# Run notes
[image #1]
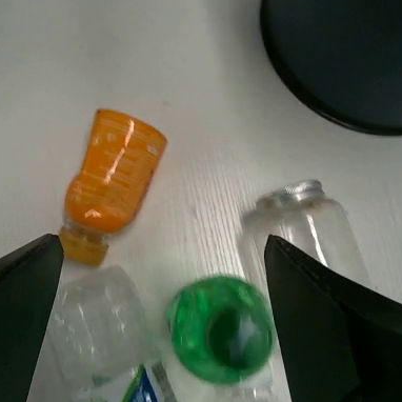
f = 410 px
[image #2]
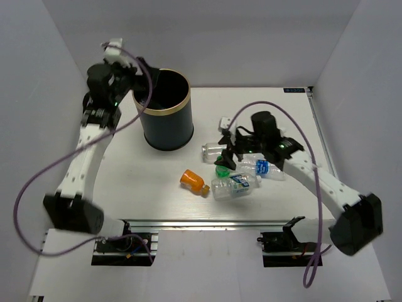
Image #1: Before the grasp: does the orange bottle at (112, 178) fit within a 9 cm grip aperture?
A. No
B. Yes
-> B
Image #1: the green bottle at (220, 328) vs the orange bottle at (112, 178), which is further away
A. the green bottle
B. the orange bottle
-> B
